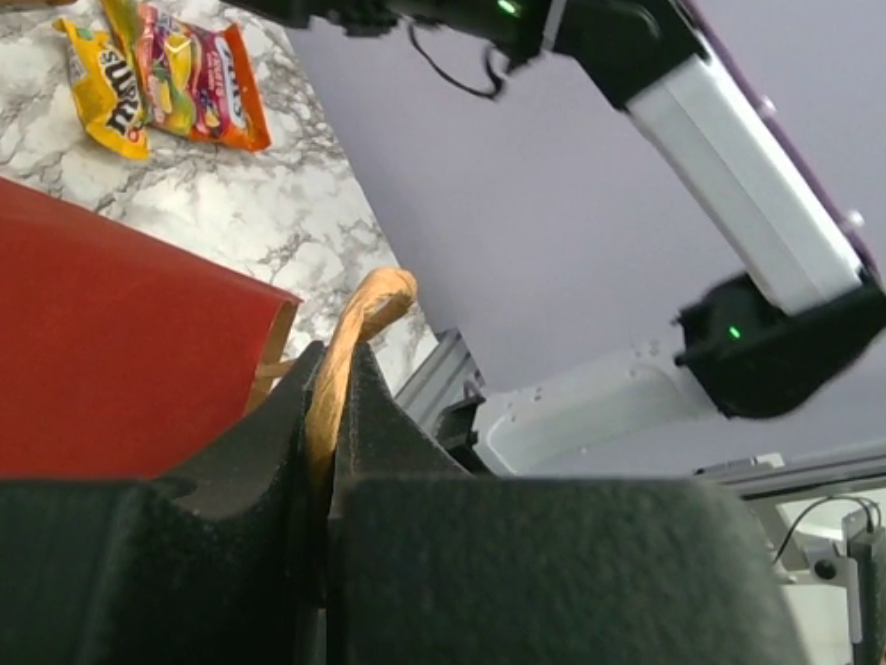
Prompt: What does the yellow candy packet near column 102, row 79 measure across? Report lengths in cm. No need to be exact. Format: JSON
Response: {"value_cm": 5}

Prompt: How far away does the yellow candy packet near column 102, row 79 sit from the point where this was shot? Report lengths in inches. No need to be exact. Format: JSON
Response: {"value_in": 22}

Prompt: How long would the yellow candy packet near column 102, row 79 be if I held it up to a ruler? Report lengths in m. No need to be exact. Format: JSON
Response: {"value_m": 0.11}

